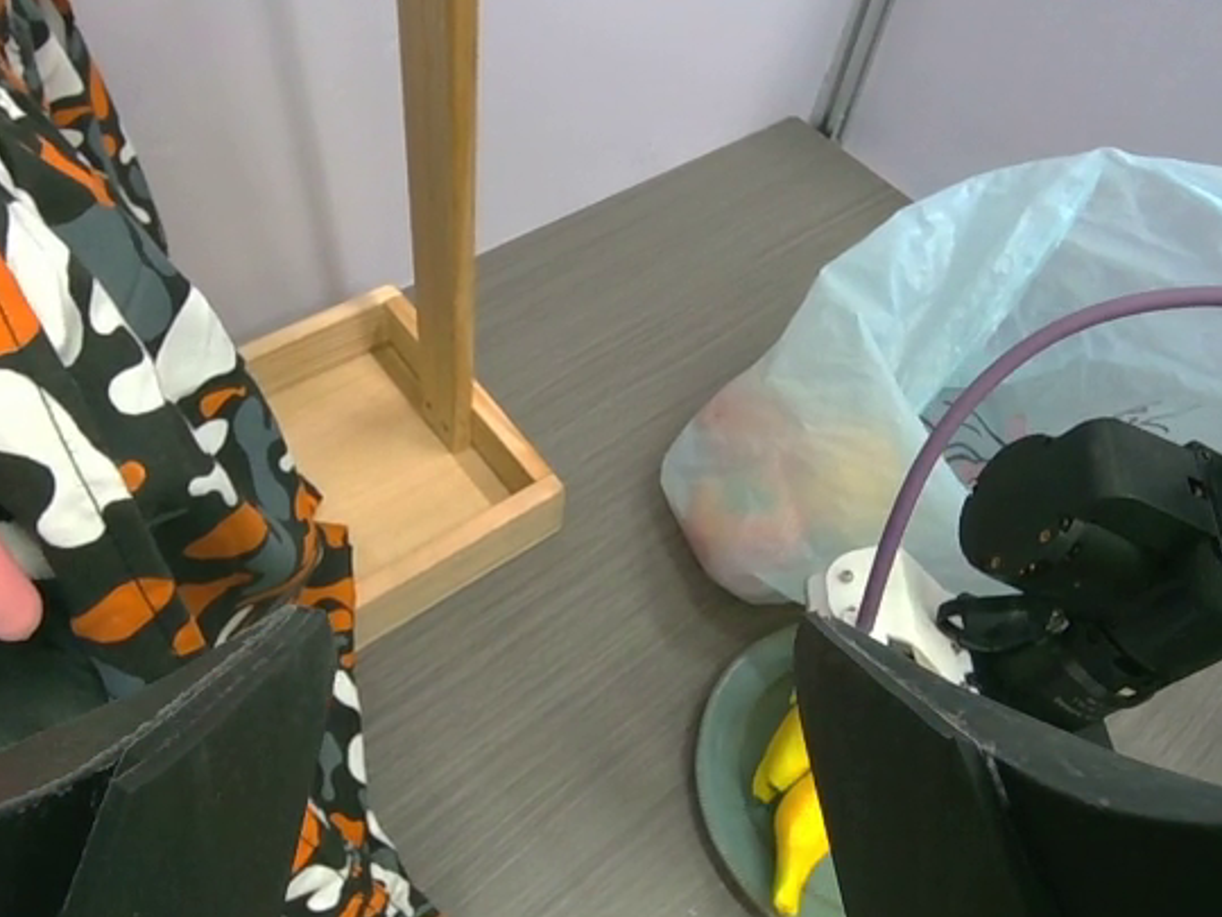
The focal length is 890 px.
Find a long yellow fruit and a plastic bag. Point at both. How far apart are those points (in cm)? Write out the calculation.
Long yellow fruit: pixel (802, 843), depth ~ 47.2 cm
Plastic bag: pixel (784, 474), depth ~ 53.2 cm
Gap across the image ~ 20.0 cm
Depth gap = 53.2 - 47.2 = 6.0 cm
Straight-line distance = sqrt(gap across the image**2 + depth gap**2) = sqrt(20.0**2 + 6.0**2) = 20.9 cm
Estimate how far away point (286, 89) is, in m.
0.574
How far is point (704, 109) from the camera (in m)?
0.861
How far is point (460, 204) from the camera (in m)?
0.470
